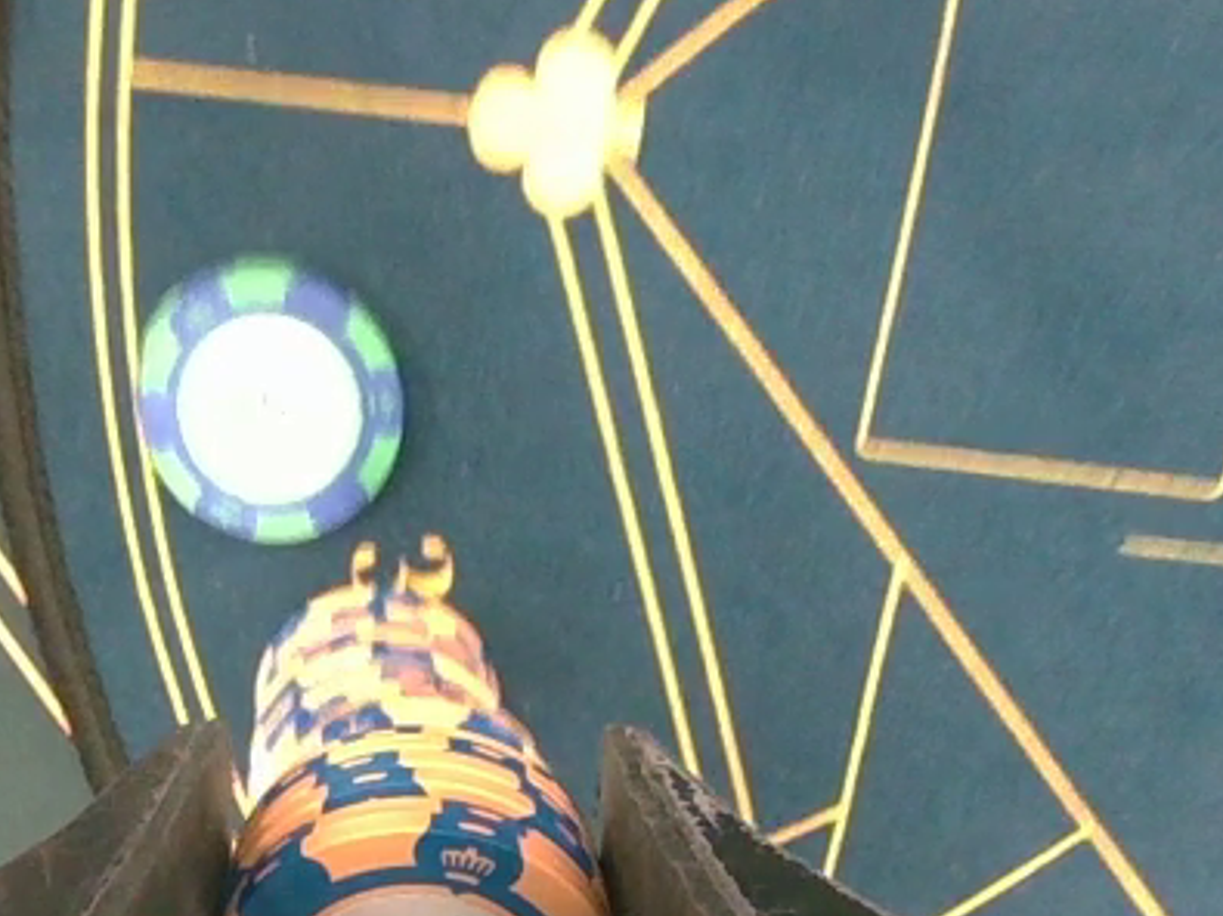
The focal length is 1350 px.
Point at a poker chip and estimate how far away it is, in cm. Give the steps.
Location: (274, 394)
Endpoints: (269, 258), (269, 543)
Size in the image = 543 - 258 = 285 px
Physical size: about 4.3 cm
Depth = focal length * physical size / size in the image = 1350 * 4.3 / 285 = 20.4 cm
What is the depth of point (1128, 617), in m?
0.22
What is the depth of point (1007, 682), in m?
0.22
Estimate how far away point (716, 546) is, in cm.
21.7
